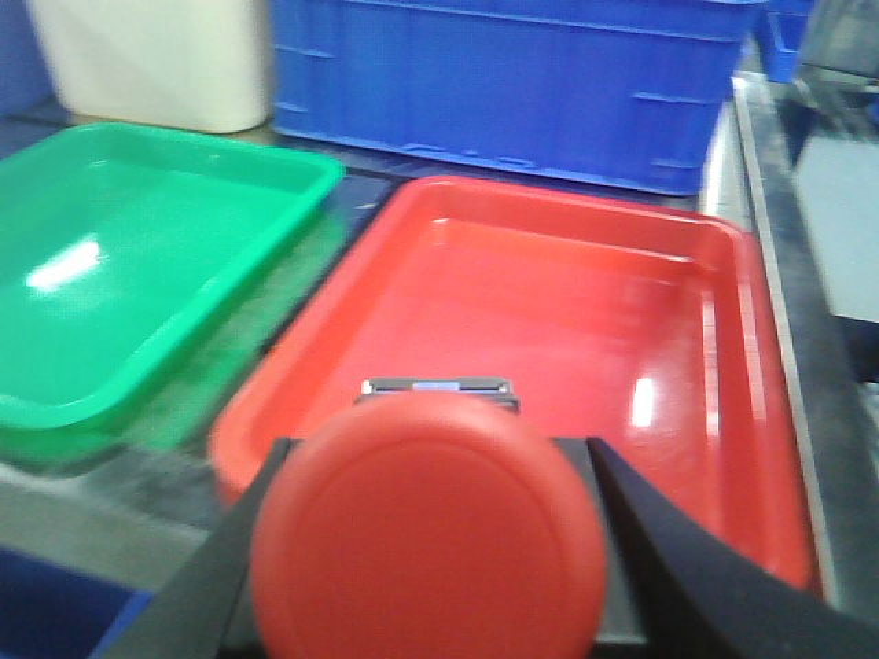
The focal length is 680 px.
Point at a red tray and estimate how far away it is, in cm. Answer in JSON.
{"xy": [624, 316], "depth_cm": 45.2}
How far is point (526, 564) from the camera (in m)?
0.076
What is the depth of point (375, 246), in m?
0.459
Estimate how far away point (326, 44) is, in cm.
60.8
